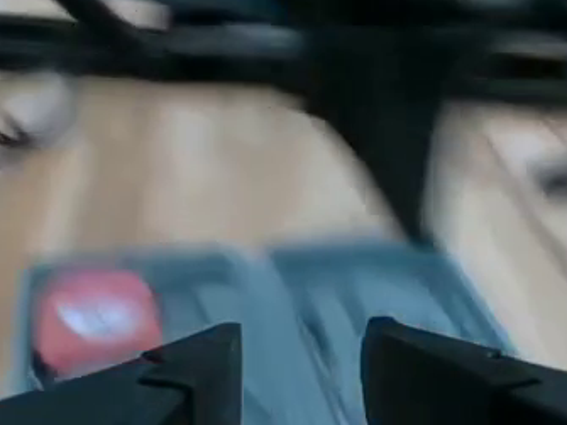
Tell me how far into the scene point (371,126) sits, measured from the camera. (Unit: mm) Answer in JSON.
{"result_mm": 206}
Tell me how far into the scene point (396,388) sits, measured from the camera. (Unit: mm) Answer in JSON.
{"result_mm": 88}
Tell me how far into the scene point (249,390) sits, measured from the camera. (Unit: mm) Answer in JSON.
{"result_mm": 266}
